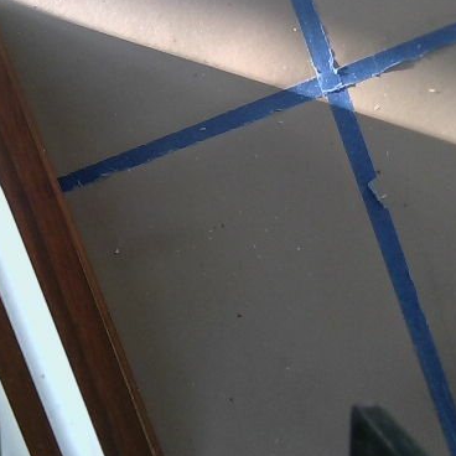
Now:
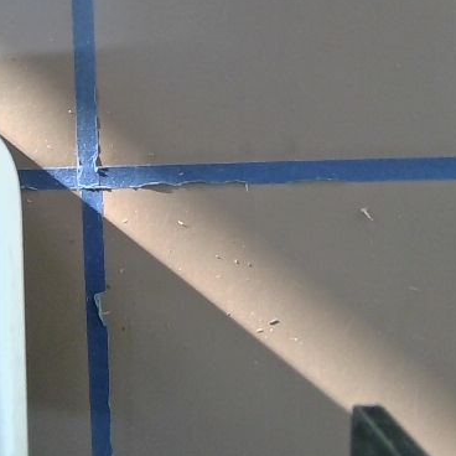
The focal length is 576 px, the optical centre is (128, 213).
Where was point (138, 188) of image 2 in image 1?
[381, 74]
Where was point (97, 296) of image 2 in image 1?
[370, 184]
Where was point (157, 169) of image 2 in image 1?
[395, 49]
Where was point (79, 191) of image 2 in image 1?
[325, 96]
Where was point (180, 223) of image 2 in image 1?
[431, 91]
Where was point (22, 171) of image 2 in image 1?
[266, 98]
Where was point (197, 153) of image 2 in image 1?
[428, 22]
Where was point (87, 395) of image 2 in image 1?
[387, 276]
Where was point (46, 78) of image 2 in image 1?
[264, 9]
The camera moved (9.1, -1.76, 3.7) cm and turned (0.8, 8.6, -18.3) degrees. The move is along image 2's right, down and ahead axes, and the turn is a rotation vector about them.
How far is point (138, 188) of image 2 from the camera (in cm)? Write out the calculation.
Match in image 1: (381, 74)
Lens distortion: small
Without the rotation = (381, 74) rotated by (-0.8, -8.6, 18.3) degrees = (312, 158)
Shift in x = 312 - 138 = 174 px
Pixels from centre = 312 - 128 = 184 px
Depth = (focal length · move right - pixels from centre · move ahead) / shift = (576 · 9.1 - 184 · 3.7) / 174 = (5241.6 - 680.8) / 174 = 4560.8 / 174 = 26.2 cm
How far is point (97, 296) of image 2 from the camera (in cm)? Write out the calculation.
Match in image 1: (370, 184)
Lens distortion: small
Without the rotation = (370, 184) rotated by (-0.8, -8.6, 18.3) degrees = (271, 254)
Shift in x = 271 - 97 = 174 px
Pixels from centre = 271 - 128 = 143 px
Depth = (focal length · move right - pixels from centre · move ahead) / shift = (576 · 9.1 - 143 · 3.7) / 174 = (5241.6 - 529.1) / 174 = 4712.5 / 174 = 27.1 cm
